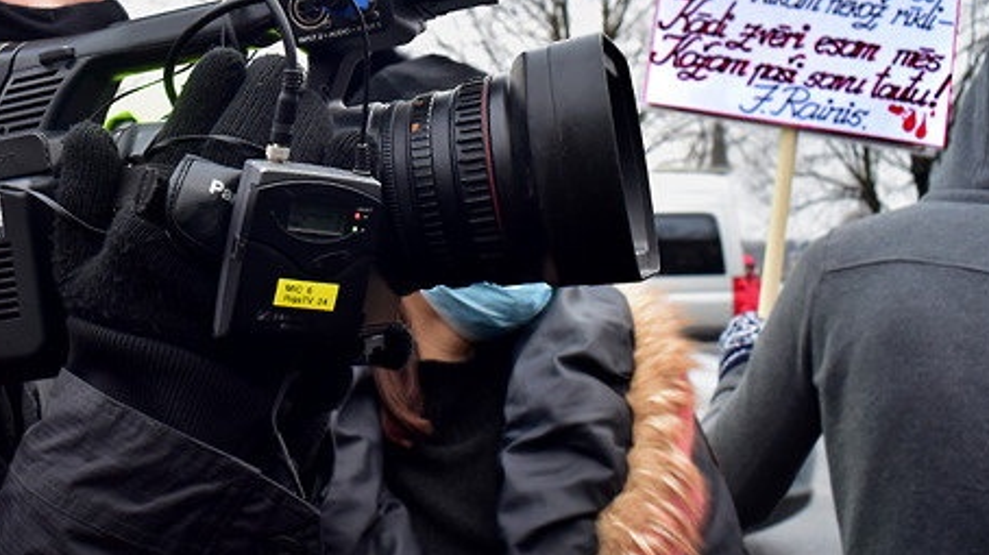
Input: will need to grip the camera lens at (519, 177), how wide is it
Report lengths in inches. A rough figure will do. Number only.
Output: 4
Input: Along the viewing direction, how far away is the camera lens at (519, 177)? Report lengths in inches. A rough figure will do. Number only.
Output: 32
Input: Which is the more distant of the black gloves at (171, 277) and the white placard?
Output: white placard
